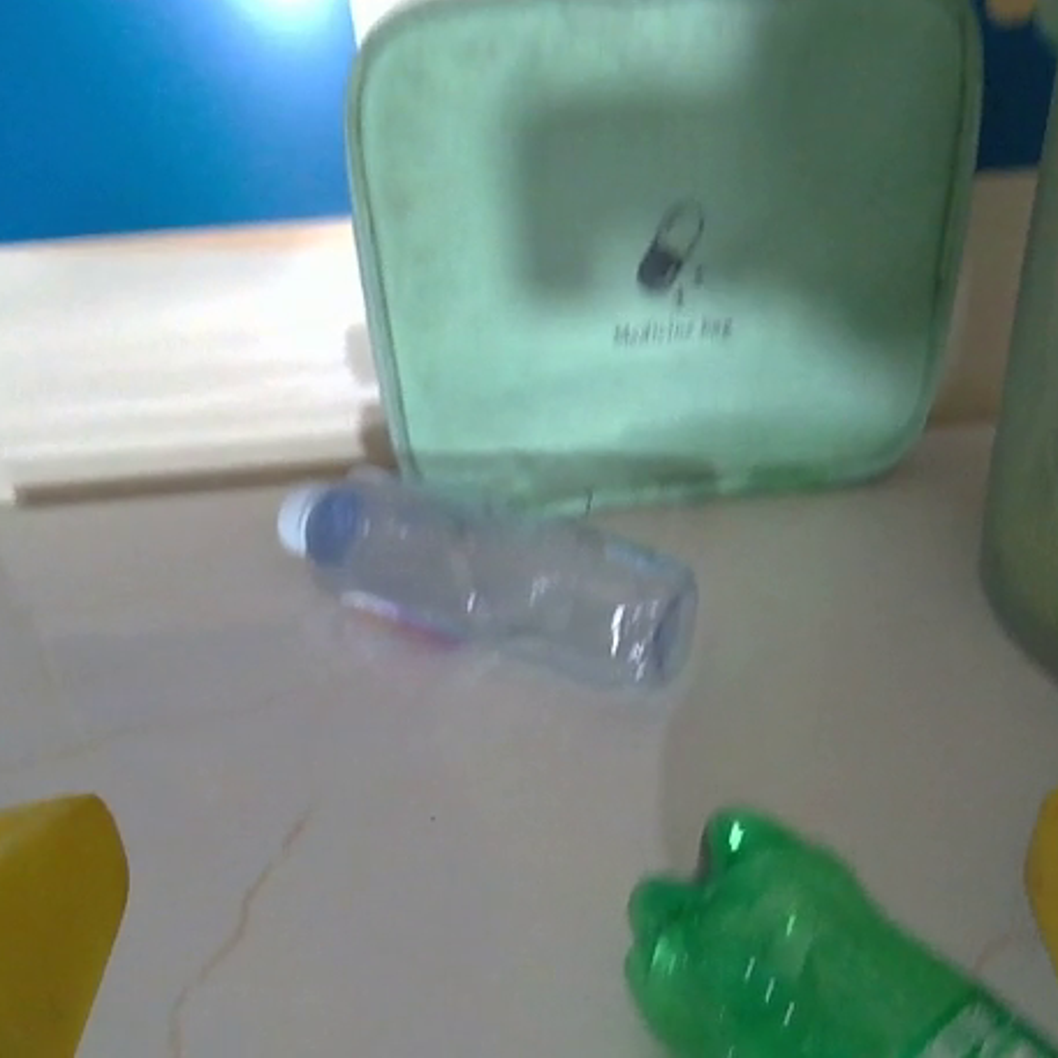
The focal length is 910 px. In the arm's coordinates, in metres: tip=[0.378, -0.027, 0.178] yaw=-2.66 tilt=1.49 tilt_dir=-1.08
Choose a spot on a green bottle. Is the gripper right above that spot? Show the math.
Green bottle: at (811, 966)
Where the gripper would land: below the picture
Error right in the picture ~ 0.047 m
Error up in the picture ~ 0.053 m
Picture right, in the arm's axes = (cos(yaw), sin(yaw)) = (cos(-2.66), sin(-2.66)) = (-0.886, -0.463)
Picture up, in the arm's axes = (-sin(yaw), cos(yaw)) = (0.463, -0.886)
Move = error right * picture right + error up * picture up = 0.047 * (-0.886, -0.463) + 0.053 * (0.463, -0.886) = (-0.017, -0.069) m
New position = tip + move = (0.378, -0.027) + (-0.017, -0.069) = (0.361, -0.096) m
Distance to move = sqrt((-0.017)**2 + (-0.069)**2) = 0.071 m
Lined up (within 0.02 m)? 0.071 >= 0.02, so no
